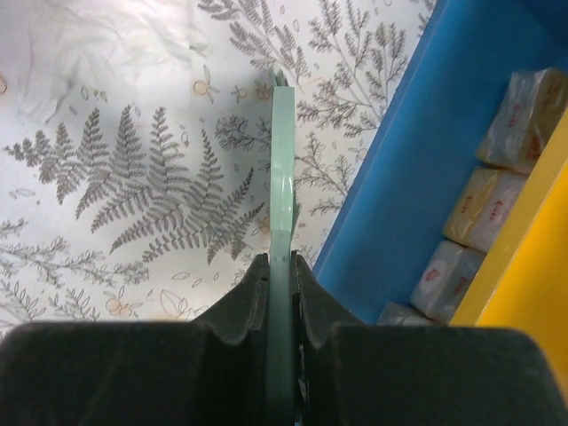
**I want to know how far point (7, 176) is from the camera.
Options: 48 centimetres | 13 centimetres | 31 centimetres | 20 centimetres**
20 centimetres

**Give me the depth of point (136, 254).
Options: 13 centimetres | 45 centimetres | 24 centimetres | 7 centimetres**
24 centimetres

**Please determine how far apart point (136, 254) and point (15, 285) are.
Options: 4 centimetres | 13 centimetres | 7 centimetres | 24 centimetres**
7 centimetres

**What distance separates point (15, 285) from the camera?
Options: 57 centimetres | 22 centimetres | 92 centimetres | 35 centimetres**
22 centimetres

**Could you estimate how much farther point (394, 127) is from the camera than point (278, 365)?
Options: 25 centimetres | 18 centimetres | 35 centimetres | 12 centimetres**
18 centimetres

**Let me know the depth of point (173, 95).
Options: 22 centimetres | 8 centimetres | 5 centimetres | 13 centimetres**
22 centimetres

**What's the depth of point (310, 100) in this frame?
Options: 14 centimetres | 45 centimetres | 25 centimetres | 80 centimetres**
25 centimetres

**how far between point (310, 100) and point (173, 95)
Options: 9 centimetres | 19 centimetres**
9 centimetres

